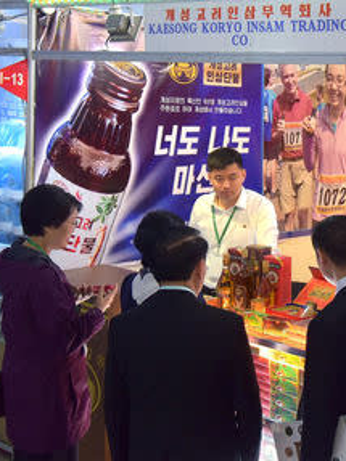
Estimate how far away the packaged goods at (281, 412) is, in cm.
390.8
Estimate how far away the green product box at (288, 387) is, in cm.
385.7
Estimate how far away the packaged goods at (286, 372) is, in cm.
383.2
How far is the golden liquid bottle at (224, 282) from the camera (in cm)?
409.8
